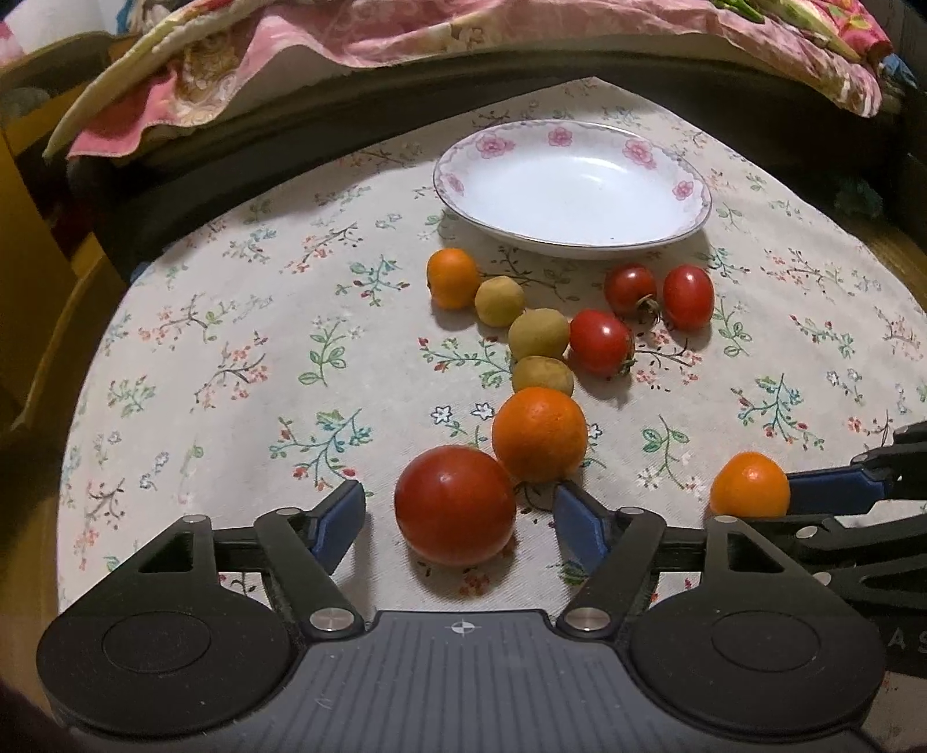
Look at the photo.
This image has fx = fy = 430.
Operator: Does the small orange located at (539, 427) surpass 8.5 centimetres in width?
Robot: No.
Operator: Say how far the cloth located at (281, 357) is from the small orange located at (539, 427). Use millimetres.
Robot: 137 millimetres.
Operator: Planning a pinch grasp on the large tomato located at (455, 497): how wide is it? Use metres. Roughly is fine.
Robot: 0.04 metres.
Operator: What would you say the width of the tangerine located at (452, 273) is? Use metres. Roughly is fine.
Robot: 0.03 metres.
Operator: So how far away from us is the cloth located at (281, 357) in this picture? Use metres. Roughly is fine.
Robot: 0.21 metres.
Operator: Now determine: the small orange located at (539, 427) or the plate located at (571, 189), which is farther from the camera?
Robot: The plate.
